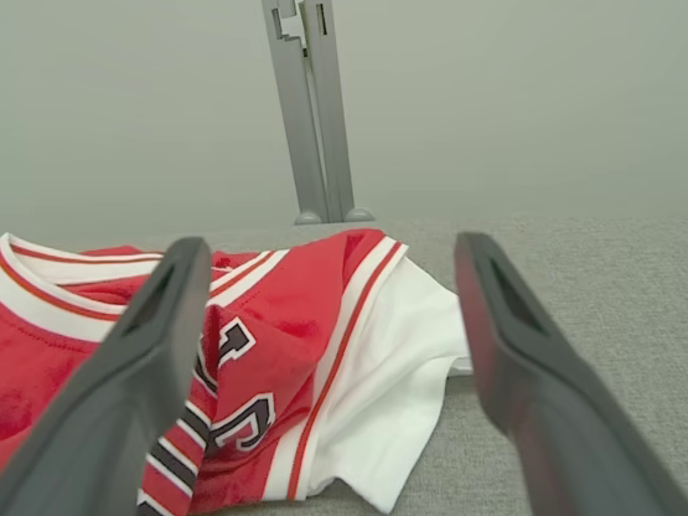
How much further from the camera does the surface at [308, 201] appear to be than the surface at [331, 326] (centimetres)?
52.4
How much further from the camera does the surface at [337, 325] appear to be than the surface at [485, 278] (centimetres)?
19.5
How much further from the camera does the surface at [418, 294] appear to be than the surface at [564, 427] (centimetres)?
25.1
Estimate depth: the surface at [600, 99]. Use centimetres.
68.9
